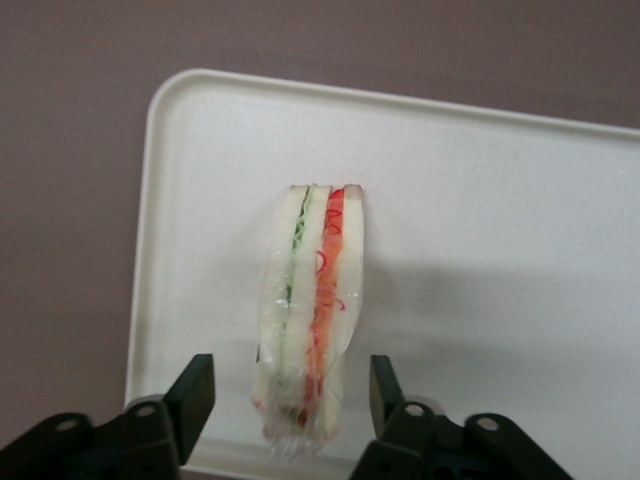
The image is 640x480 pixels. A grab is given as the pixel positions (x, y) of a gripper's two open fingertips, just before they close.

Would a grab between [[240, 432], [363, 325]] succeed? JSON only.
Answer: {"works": false, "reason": "slips"}

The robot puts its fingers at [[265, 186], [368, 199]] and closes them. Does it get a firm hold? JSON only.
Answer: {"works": false, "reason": "slips"}

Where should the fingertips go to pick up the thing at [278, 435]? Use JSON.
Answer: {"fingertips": [[224, 352], [378, 380]]}

